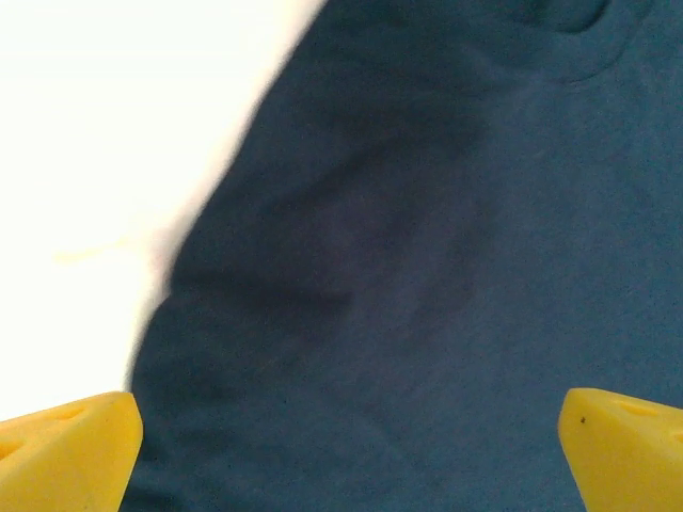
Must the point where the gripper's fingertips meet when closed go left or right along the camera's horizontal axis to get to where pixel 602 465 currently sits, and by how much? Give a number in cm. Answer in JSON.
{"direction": "right", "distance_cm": 4.8}

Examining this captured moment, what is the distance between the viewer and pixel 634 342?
227 mm

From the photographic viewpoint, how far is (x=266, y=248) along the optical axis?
0.16 m

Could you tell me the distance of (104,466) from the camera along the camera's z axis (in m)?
0.08

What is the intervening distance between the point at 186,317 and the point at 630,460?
136 mm

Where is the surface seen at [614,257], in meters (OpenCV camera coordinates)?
(0.145, 0.001, 0.221)

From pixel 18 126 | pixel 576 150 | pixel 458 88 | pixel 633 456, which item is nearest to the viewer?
pixel 633 456

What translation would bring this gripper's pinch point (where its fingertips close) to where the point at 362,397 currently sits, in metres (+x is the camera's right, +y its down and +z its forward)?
(0.007, 0.025, 0.083)

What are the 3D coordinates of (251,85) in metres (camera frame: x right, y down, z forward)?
(-0.035, -0.065, 0.160)

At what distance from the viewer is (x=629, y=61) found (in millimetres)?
221

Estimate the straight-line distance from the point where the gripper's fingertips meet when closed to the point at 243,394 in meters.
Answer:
0.08

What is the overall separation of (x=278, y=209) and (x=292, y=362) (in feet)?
0.20

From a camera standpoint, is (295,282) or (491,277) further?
(491,277)

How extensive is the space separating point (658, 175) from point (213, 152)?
23.5cm

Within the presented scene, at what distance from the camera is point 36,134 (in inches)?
5.43

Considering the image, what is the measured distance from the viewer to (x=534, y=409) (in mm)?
203

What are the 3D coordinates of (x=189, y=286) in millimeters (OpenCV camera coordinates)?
(-56, 11, 155)

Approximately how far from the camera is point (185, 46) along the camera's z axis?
152mm

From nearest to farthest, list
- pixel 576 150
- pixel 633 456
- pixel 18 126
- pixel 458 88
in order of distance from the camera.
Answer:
1. pixel 633 456
2. pixel 18 126
3. pixel 458 88
4. pixel 576 150

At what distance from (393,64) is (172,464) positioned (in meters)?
0.18

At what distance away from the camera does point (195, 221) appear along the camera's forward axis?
6.10 inches

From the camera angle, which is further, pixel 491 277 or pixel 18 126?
pixel 491 277

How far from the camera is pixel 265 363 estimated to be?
0.16 meters

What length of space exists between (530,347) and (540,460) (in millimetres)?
56

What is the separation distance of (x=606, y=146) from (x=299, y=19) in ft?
0.55

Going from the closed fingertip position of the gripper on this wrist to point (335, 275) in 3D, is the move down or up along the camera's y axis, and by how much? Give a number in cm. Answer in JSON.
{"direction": "up", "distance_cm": 2.7}
